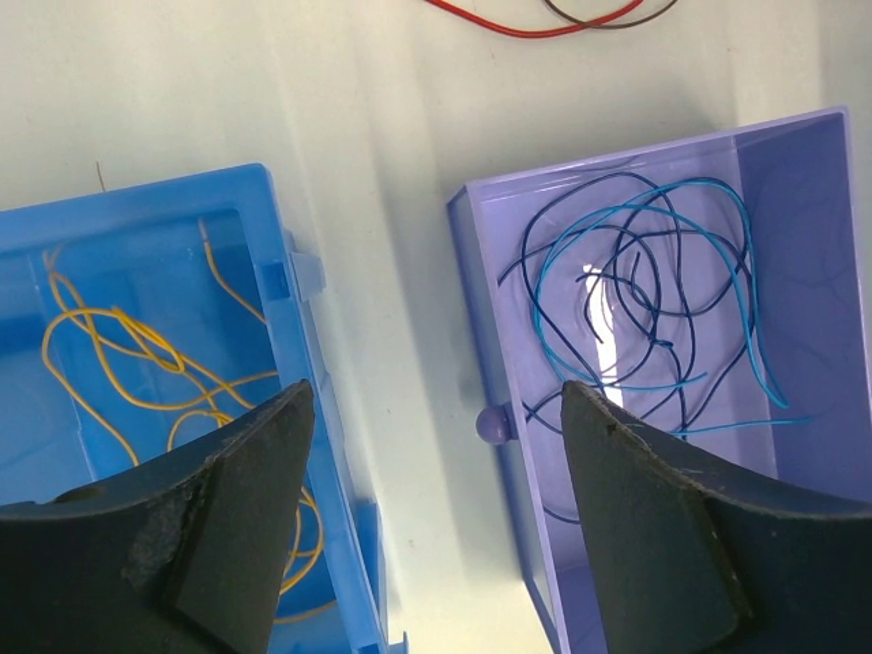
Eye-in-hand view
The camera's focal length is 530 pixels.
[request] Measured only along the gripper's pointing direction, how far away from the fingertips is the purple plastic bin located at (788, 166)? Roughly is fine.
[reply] 14 centimeters
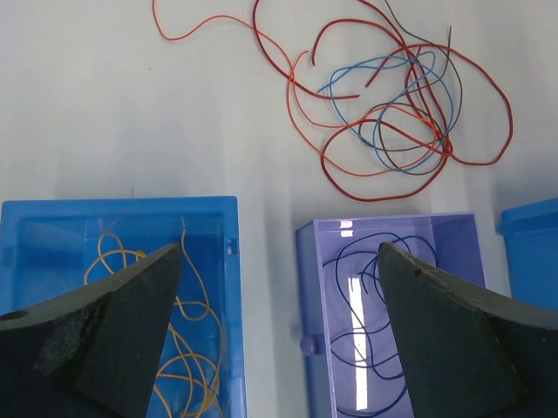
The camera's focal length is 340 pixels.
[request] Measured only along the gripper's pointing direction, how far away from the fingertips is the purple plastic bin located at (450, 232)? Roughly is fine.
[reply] 13 centimeters
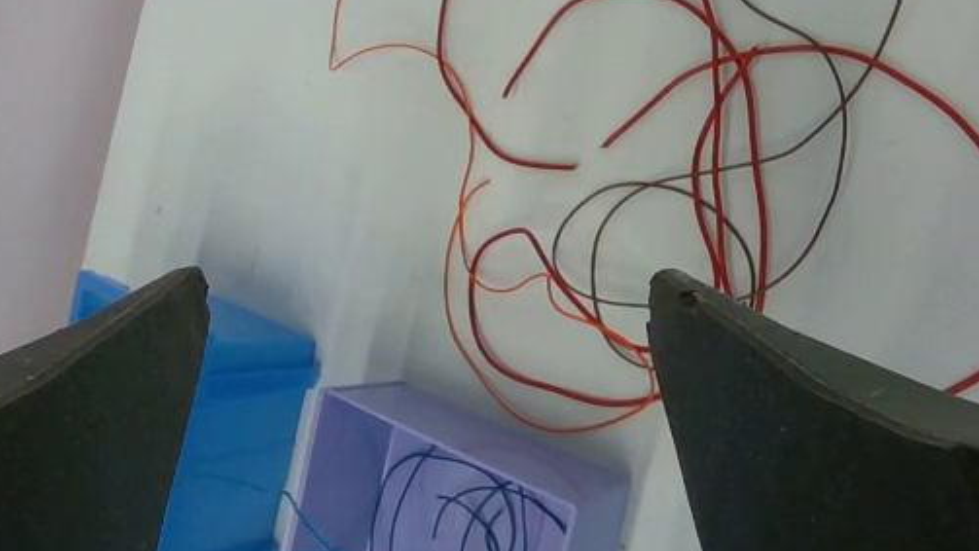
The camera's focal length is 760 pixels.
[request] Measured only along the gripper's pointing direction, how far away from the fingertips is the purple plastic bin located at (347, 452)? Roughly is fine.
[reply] 9 centimeters
